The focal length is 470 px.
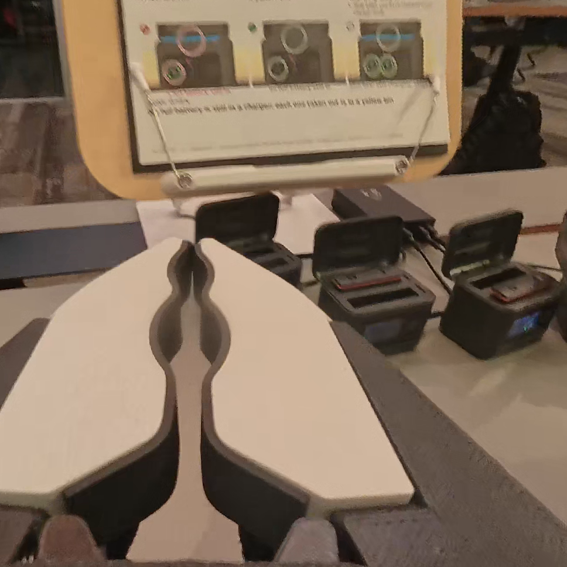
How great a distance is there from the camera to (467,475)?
0.241 feet

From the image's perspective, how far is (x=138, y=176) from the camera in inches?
14.17

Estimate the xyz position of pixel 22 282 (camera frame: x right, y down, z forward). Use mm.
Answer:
(-248, -2, 403)

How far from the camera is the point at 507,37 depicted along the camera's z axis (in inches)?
79.17

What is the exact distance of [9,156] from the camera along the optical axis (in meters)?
2.399

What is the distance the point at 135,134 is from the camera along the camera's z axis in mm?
352

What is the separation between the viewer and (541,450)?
0.332m

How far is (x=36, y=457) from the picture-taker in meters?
0.062

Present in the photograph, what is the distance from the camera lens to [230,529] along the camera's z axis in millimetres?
249

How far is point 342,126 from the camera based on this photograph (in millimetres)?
419
